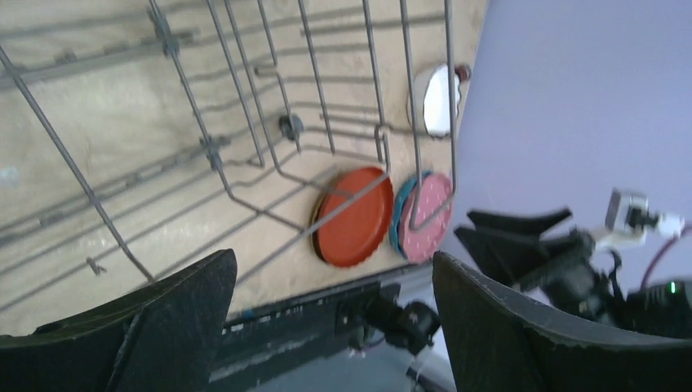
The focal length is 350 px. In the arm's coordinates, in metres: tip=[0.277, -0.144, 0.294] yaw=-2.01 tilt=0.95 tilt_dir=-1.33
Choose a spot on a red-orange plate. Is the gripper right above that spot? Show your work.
Red-orange plate: at (352, 216)
Spot straight below the gripper: (127, 164)
Error right in the image ~ 0.313 m
Error up in the image ~ -0.132 m
Image right, in the arm's axes = (cos(yaw), sin(yaw)) = (cos(-2.01), sin(-2.01)) = (-0.425, -0.905)
Image up, in the arm's axes = (-sin(yaw), cos(yaw)) = (0.905, -0.425)
Move = error right * image right + error up * image up = 0.313 * (-0.425, -0.905) + (-0.132) * (0.905, -0.425) = (-0.252, -0.227) m
New position = tip + move = (0.277, -0.144) + (-0.252, -0.227) = (0.025, -0.371) m
Length of the move = sqrt((-0.252)**2 + (-0.227)**2) = 0.339 m
Lined up (within 0.02 m)? 0.339 >= 0.02, so no
